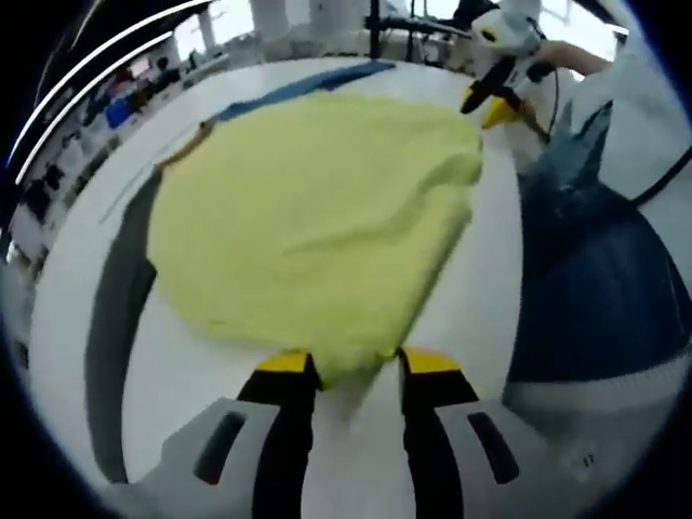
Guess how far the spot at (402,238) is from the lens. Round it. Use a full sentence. The camera is separated from the spot at (402,238) by 6 inches.
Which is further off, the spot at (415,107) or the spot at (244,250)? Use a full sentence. Of the spot at (415,107) and the spot at (244,250), the more remote from the camera is the spot at (415,107).
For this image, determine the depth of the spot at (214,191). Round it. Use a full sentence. The estimated depth of the spot at (214,191) from the camera is 8 inches.
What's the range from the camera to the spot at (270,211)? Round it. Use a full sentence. From the viewpoint of this photo, the spot at (270,211) is 7 inches away.
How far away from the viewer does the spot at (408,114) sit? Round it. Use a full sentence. The spot at (408,114) lies at roughly 10 inches from the camera.
